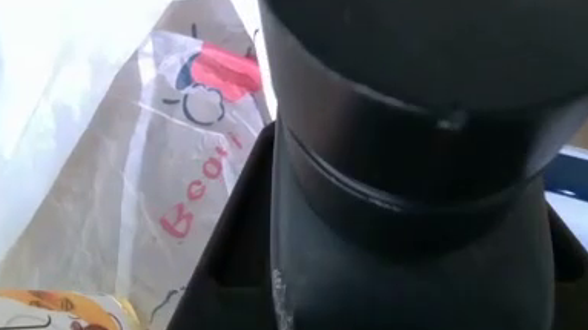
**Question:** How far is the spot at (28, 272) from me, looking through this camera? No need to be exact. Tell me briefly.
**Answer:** Roughly 11 inches.

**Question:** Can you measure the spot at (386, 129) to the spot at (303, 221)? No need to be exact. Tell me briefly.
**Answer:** About 1 inch apart.

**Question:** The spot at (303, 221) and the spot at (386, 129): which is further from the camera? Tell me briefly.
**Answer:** That would be the spot at (303, 221).

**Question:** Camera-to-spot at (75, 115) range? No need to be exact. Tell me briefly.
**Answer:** Roughly 11 inches.

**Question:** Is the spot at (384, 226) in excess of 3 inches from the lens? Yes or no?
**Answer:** No

